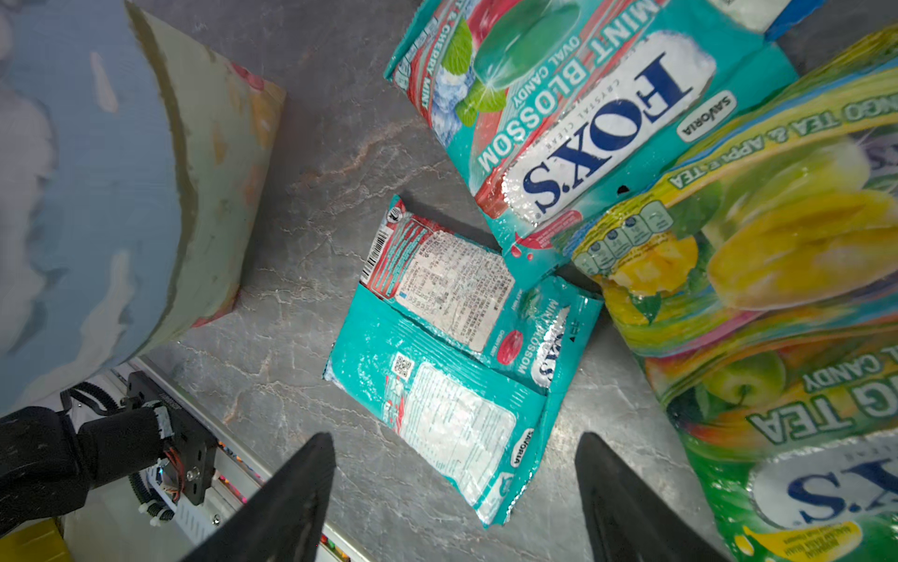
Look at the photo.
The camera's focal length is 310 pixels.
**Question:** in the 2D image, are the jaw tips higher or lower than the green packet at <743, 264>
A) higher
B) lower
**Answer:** B)

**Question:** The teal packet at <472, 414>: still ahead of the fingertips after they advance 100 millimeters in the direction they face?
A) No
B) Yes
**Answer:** A)

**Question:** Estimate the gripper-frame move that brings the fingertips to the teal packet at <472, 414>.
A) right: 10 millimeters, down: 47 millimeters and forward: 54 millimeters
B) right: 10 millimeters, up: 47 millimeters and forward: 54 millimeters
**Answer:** A)

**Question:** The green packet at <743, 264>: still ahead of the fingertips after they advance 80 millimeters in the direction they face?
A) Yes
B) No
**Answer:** B)

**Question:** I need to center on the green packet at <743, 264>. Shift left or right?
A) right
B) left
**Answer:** A)

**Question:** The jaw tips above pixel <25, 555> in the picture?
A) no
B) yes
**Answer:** B)

